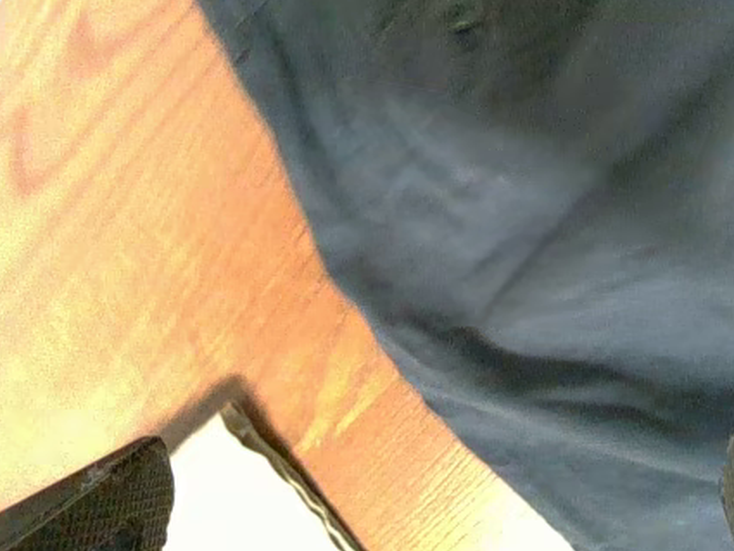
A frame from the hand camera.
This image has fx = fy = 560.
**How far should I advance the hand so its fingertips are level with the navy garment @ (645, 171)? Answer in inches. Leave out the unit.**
4

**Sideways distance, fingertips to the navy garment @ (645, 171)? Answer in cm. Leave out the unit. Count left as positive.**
-6

